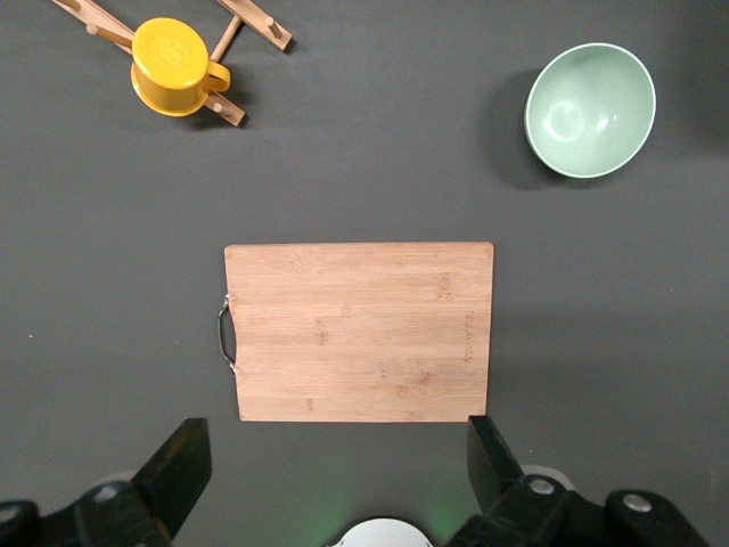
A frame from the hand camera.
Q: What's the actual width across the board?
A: The board is approximately 32.5 cm in width.
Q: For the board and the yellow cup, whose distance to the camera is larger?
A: Given the board and the yellow cup, the farther one from the lens is the board.
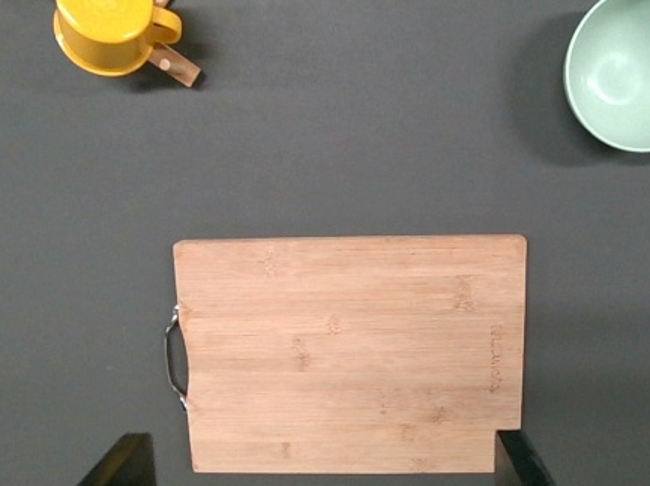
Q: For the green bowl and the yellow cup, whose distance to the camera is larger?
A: Given the green bowl and the yellow cup, the farther one from the lens is the green bowl.
